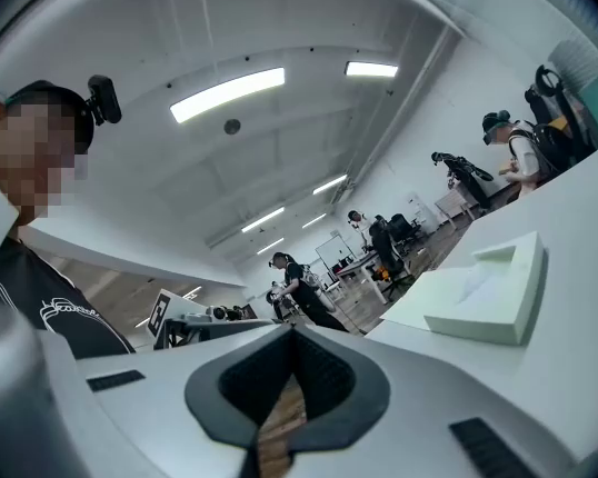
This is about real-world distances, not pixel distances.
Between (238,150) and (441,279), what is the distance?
3781mm

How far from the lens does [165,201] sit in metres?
3.02

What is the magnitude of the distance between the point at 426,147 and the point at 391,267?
3326mm

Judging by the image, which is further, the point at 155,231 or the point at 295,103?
the point at 295,103

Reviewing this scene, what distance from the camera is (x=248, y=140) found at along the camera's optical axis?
310.4cm

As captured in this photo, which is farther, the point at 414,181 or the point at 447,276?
the point at 414,181

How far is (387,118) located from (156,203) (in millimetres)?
5495

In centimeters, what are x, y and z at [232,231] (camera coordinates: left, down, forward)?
(213.0, -24.0, 519.7)

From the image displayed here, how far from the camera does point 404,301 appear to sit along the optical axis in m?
0.63

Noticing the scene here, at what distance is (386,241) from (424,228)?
288.5 cm

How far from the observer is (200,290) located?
5.87 meters

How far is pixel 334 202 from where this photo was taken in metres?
6.41

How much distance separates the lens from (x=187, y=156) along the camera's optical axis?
2.54 m

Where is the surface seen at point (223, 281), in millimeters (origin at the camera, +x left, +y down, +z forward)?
(2214, 1258, 4617)

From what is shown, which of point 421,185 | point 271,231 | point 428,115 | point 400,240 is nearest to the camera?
point 428,115

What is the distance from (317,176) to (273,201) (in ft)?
5.70

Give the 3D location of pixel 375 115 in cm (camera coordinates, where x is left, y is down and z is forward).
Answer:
(-179.3, -292.9, 327.1)

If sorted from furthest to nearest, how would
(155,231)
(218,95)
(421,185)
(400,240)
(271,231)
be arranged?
(271,231)
(400,240)
(421,185)
(155,231)
(218,95)

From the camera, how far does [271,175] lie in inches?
173.74

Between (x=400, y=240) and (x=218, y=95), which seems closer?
(x=218, y=95)

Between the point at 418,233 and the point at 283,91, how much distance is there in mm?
4951

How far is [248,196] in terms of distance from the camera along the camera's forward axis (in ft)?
15.06

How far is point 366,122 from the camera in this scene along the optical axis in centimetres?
416.0
